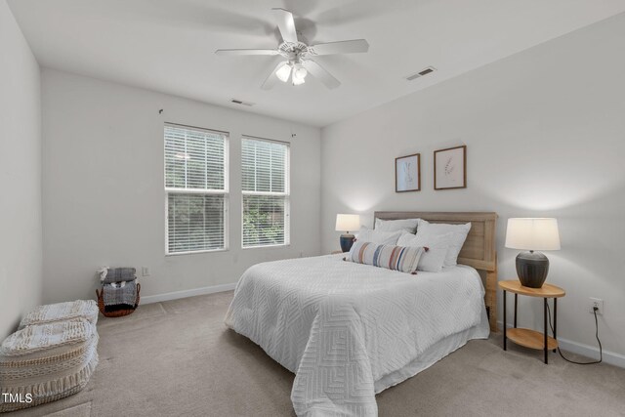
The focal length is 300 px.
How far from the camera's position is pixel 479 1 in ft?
6.87

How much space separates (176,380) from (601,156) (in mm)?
3611

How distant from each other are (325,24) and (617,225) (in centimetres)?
273

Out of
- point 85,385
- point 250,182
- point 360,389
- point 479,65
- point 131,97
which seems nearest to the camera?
point 360,389

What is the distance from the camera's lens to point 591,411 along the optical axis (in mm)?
1739

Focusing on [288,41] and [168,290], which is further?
[168,290]

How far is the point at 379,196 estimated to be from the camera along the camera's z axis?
423cm

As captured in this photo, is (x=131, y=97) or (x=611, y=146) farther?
(x=131, y=97)

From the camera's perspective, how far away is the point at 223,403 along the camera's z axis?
5.91 ft

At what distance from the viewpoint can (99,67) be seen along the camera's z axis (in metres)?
3.09

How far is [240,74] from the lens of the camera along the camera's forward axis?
3.19 metres

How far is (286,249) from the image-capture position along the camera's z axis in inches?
194

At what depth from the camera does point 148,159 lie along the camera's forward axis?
12.2ft

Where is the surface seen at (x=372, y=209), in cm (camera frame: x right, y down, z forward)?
(88, 1, 434)

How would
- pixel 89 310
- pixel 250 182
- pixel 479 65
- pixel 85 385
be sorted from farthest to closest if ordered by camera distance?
pixel 250 182 > pixel 479 65 > pixel 89 310 > pixel 85 385

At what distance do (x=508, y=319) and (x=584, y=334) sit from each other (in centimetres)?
55

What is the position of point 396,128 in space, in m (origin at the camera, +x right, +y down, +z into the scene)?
(1.13, -1.07, 3.96)

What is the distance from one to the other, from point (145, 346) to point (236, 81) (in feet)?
9.24

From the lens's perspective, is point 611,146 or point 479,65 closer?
point 611,146

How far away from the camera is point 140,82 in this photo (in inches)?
136

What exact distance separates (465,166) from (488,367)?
196cm

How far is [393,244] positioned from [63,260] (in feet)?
11.8

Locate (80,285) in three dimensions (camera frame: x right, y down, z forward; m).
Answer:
(-2.58, 0.86, 3.29)
